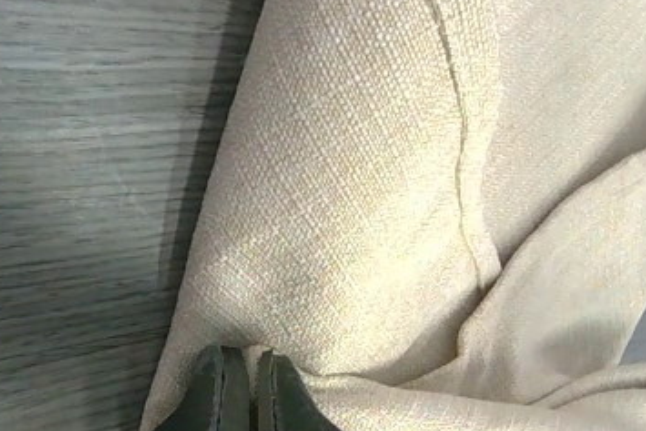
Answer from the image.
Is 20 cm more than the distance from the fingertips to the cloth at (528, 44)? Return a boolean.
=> True
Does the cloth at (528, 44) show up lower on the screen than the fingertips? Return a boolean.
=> False
